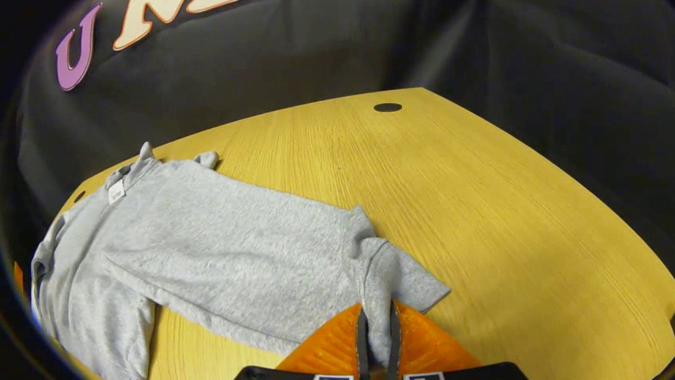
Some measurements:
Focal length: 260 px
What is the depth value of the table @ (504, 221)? 20.5 centimetres
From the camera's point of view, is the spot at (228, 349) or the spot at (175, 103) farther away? the spot at (175, 103)
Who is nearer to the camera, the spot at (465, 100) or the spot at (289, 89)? the spot at (289, 89)
